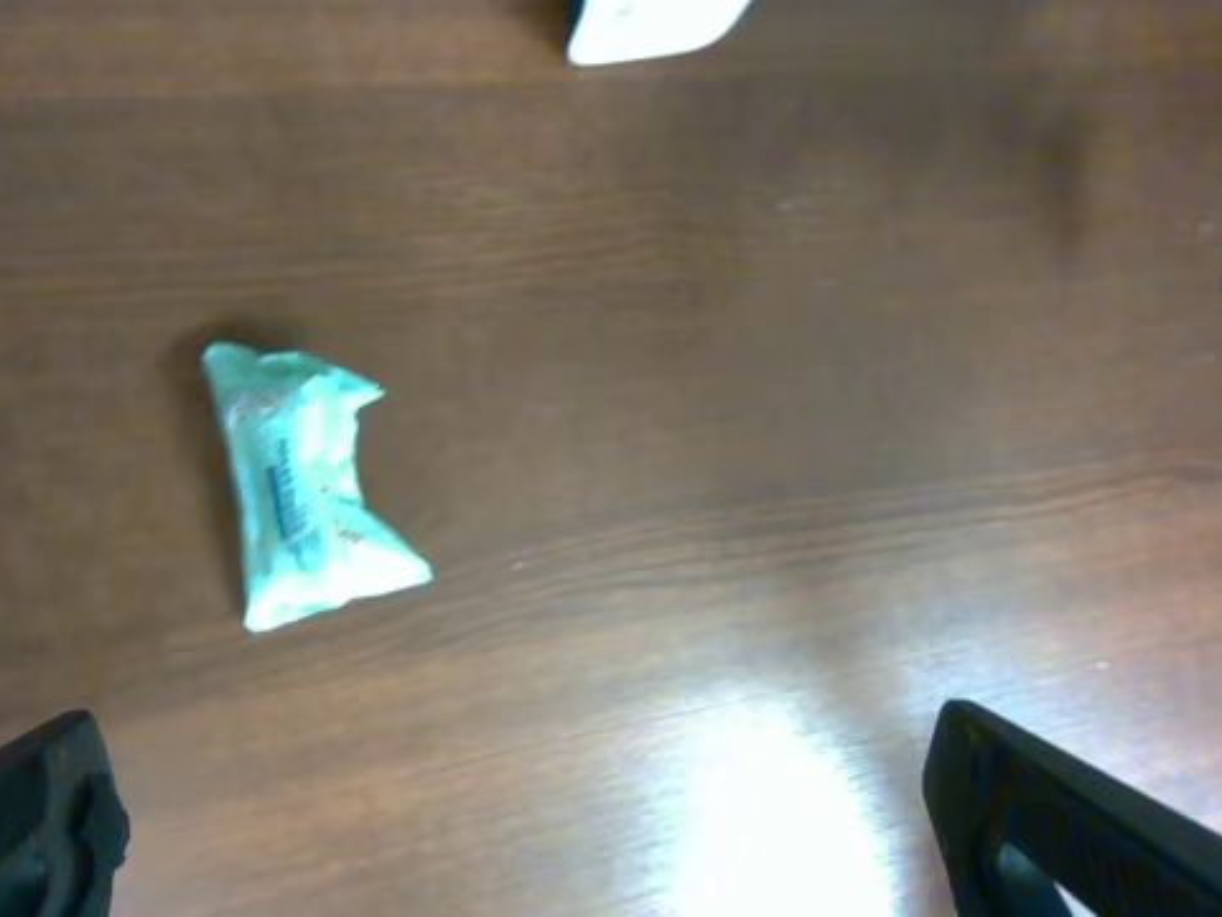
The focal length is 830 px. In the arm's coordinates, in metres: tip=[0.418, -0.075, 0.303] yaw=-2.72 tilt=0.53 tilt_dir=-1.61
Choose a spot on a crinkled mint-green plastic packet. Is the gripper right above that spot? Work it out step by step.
Crinkled mint-green plastic packet: pixel (327, 559)
Going straight down, the gripper lands at: (361, 543)
Error right in the image ~ -0.015 m
Error up in the image ~ -0.006 m
Image right, in the arm's axes = (cos(yaw), sin(yaw)) = (cos(-2.72), sin(-2.72)) = (-0.912, -0.409)
Image up, in the arm's axes = (-sin(yaw), cos(yaw)) = (0.409, -0.912)
Move = error right * image right + error up * image up = -0.015 * (-0.912, -0.409) + (-0.006) * (0.409, -0.912) = (0.011, 0.012) m
Goal = tip + move = (0.418, -0.075) + (0.011, 0.012) = (0.429, -0.063) m
Distance to move = sqrt(0.011**2 + 0.012**2) = 0.016 m
Lined up (within 0.02 m)? 0.016 < 0.02, so yes
